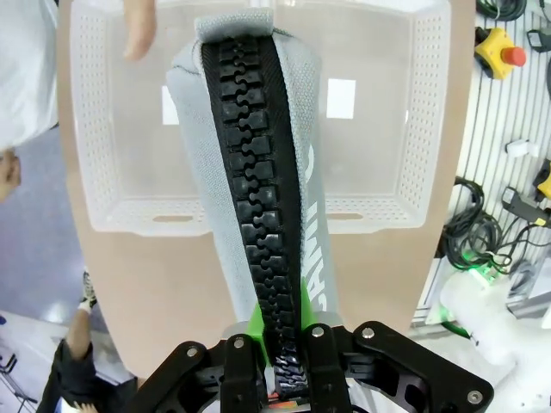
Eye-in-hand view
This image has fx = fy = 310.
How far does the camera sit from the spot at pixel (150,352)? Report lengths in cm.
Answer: 55 centimetres.
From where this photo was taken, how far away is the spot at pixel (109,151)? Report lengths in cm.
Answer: 38 centimetres.
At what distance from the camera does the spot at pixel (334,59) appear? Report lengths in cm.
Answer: 35 centimetres.
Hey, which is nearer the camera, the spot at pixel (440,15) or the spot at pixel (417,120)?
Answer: The spot at pixel (440,15).
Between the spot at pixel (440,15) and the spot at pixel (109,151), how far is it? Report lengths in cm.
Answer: 45 centimetres.
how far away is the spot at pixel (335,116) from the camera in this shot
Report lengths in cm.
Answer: 38 centimetres.
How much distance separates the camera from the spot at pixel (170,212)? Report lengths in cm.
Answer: 38 centimetres.
